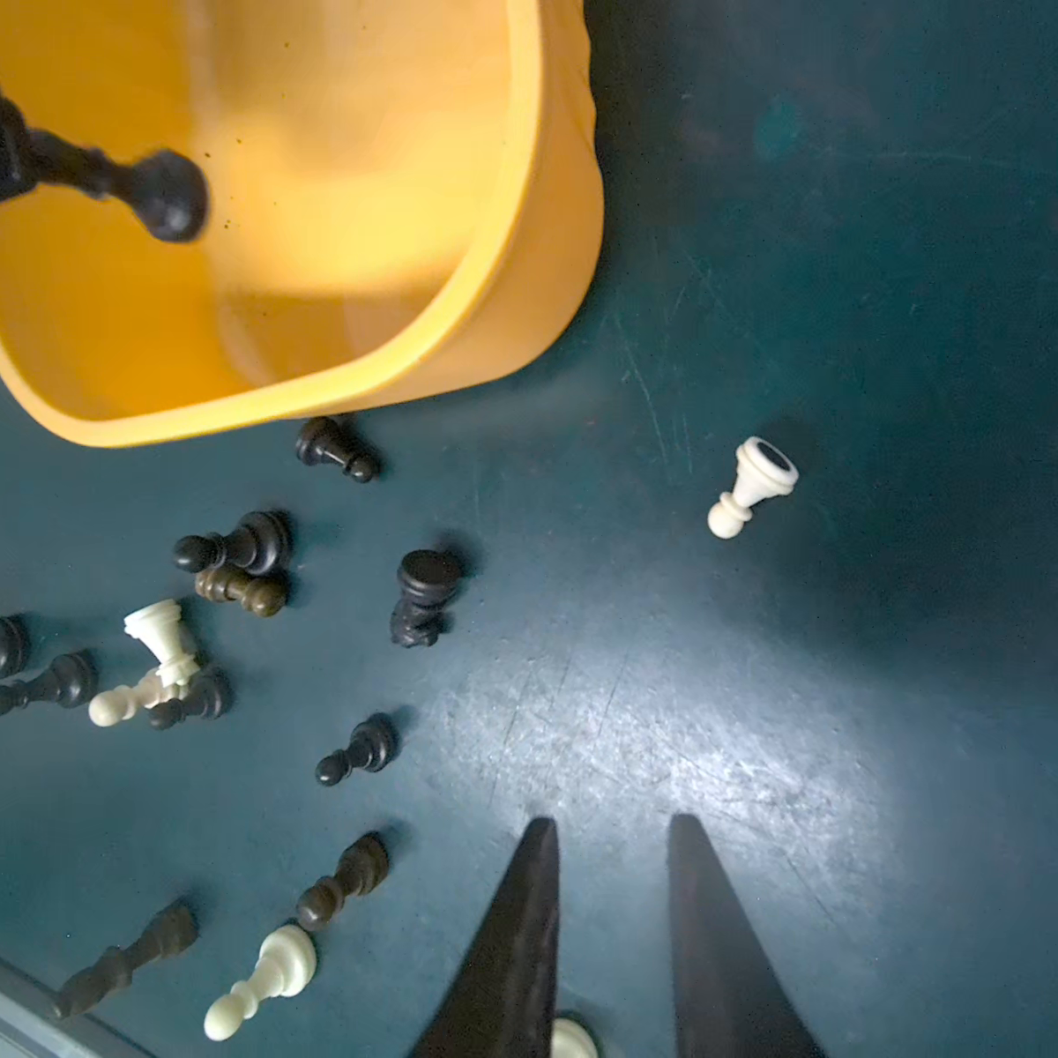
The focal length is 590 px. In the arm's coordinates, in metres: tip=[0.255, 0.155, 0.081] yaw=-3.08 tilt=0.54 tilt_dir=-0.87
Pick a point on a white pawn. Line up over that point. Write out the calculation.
White pawn: pixel (769, 475)
Spot straight below the gripper: (686, 705)
Error right in the image ~ 0.022 m
Error up in the image ~ 0.059 m
Image right, in the arm's axes = (cos(yaw), sin(yaw)) = (cos(-3.08), sin(-3.08)) = (-0.998, -0.062)
Image up, in the arm's axes = (-sin(yaw), cos(yaw)) = (0.062, -0.998)
Move = error right * image right + error up * image up = 0.022 * (-0.998, -0.062) + 0.059 * (0.062, -0.998) = (-0.018, -0.060) m
Goal = tip + move = (0.255, 0.155) + (-0.018, -0.060) = (0.237, 0.095) m
Length of the move = sqrt((-0.018)**2 + (-0.060)**2) = 0.063 m
Lined up already (within 0.02 m)? 0.063 >= 0.02, so no
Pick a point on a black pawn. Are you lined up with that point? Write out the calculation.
Black pawn: pixel (368, 751)
Spot straight below the gripper: (686, 705)
Error right in the image ~ -0.104 m
Error up in the image ~ -0.024 m
Image right, in the arm's axes = (cos(yaw), sin(yaw)) = (cos(-3.08), sin(-3.08)) = (-0.998, -0.062)
Image up, in the arm's axes = (-sin(yaw), cos(yaw)) = (0.062, -0.998)
Move = error right * image right + error up * image up = -0.104 * (-0.998, -0.062) + (-0.024) * (0.062, -0.998) = (0.102, 0.030) m
Goal = tip + move = (0.255, 0.155) + (0.102, 0.030) = (0.357, 0.185) m
Length of the move = sqrt(0.102**2 + 0.030**2) = 0.106 m
Lined up (within 0.02 m)? 0.106 >= 0.02, so no
